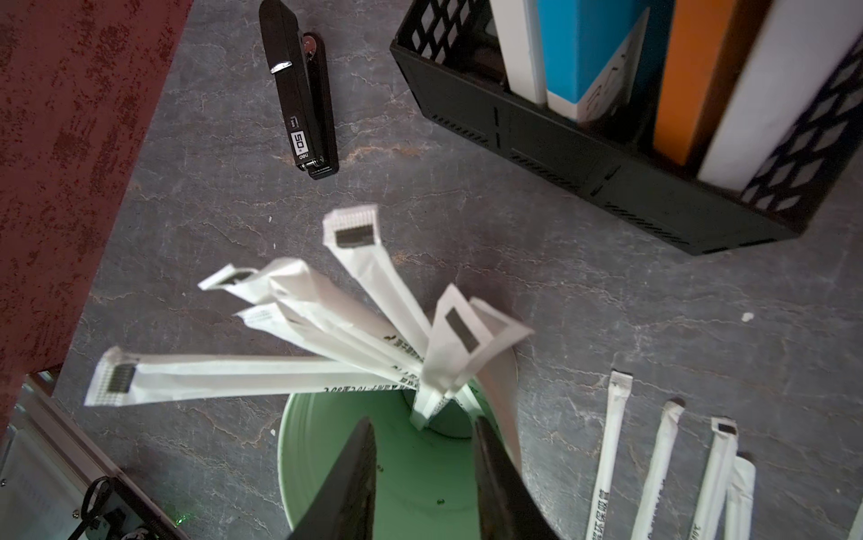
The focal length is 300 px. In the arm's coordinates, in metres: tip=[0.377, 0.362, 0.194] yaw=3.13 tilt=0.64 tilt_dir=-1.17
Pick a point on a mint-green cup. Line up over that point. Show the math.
Mint-green cup: at (322, 428)
Going straight down, the gripper lands at: (443, 414)
Error right in the image: about -0.071 m
Error up in the image: about -0.022 m
Image right, in the arm's axes = (cos(yaw), sin(yaw)) = (cos(3.13), sin(3.13)) = (-1.000, 0.012)
Image up, in the arm's axes = (-sin(yaw), cos(yaw)) = (-0.012, -1.000)
Move = error right * image right + error up * image up = -0.071 * (-1.000, 0.012) + (-0.022) * (-0.012, -1.000) = (0.071, 0.021) m
New position = tip + move = (0.377, 0.362) + (0.071, 0.021) = (0.448, 0.383) m
Length of the move = sqrt(0.071^2 + 0.021^2) = 0.074 m
Lined up already (within 0.02 m)? 0.074 >= 0.02, so no
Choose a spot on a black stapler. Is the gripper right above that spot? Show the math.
Black stapler: at (295, 53)
Going straight down, the gripper lands at: (443, 414)
Error right in the image: about -0.167 m
Error up in the image: about 0.254 m
Image right, in the arm's axes = (cos(yaw), sin(yaw)) = (cos(3.13), sin(3.13)) = (-1.000, 0.012)
Image up, in the arm's axes = (-sin(yaw), cos(yaw)) = (-0.012, -1.000)
Move = error right * image right + error up * image up = -0.167 * (-1.000, 0.012) + 0.254 * (-0.012, -1.000) = (0.164, -0.256) m
New position = tip + move = (0.377, 0.362) + (0.164, -0.256) = (0.541, 0.106) m
Length of the move = sqrt(0.164^2 + (-0.256)^2) = 0.304 m
Lined up (within 0.02 m)? 0.304 >= 0.02, so no
